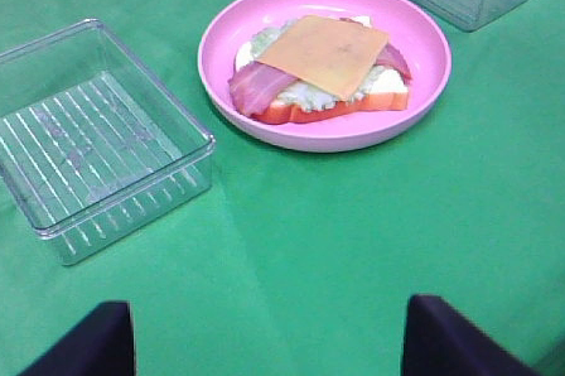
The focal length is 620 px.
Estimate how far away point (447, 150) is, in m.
0.489
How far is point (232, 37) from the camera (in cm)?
56.6
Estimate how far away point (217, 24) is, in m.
0.555
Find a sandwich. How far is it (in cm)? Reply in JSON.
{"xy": [308, 70], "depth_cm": 50.4}
